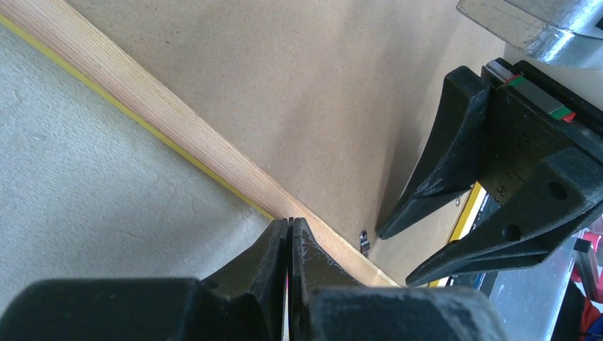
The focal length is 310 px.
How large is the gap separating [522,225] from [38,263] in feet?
0.65

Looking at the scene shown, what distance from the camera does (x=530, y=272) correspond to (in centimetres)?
49.8

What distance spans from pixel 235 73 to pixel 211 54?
0.01m

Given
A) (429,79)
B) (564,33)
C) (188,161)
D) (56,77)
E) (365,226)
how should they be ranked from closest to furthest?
(564,33) < (56,77) < (188,161) < (365,226) < (429,79)

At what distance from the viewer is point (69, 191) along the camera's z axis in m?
0.11

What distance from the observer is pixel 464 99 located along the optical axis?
147 mm

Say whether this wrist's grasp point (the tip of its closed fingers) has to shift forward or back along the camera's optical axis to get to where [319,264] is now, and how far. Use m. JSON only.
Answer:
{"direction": "back", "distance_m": 0.061}

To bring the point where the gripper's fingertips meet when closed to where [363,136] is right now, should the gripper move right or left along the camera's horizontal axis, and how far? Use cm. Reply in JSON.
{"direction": "right", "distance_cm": 4.5}

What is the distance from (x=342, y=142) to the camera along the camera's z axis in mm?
187

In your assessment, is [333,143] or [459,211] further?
[459,211]

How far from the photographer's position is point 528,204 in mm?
131

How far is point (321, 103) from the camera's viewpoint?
0.17 m

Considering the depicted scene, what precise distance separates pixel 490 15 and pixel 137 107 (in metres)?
0.13

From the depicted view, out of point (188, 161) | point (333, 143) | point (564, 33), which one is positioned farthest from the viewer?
point (333, 143)

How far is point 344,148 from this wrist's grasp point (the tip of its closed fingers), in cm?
6.6

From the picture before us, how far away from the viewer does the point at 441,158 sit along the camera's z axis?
17.3 centimetres

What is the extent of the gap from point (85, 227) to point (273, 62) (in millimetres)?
109

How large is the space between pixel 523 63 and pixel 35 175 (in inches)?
8.17

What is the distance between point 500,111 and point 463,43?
0.15 meters

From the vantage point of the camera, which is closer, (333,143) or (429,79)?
(333,143)

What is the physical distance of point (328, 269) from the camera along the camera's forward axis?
8.3cm

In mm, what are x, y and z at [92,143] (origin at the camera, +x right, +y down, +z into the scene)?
(-82, -11, 116)

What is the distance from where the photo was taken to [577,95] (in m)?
0.12

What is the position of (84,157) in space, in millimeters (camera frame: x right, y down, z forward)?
(-84, -6, 115)

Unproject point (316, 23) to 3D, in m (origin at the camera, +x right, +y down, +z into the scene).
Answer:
(0.006, -0.083, 0.167)

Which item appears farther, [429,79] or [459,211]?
[459,211]

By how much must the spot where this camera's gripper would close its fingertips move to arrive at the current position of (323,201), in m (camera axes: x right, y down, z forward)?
(0.018, -0.008, 0.037)
